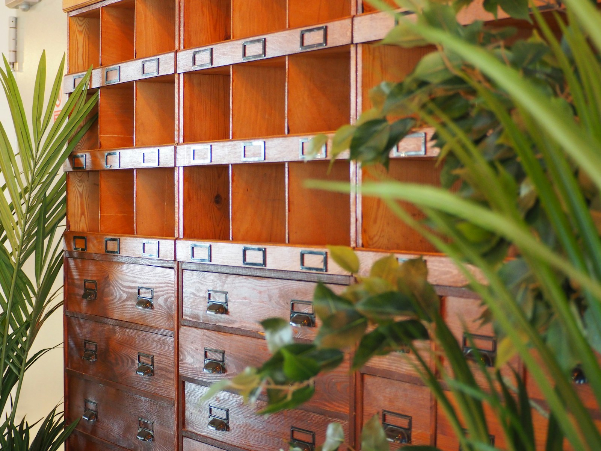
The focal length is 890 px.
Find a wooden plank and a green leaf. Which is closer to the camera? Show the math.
Wooden plank: pixel (271, 46), depth ≈ 312.8 cm
Green leaf: pixel (277, 333), depth ≈ 171.5 cm
Compare the depths: 171.5 < 312.8
Closer to the camera: green leaf
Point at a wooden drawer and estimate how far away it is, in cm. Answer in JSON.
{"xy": [254, 356], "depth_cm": 318.8}
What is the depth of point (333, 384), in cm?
299.4
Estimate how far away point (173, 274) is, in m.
3.45
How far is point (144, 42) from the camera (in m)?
3.66
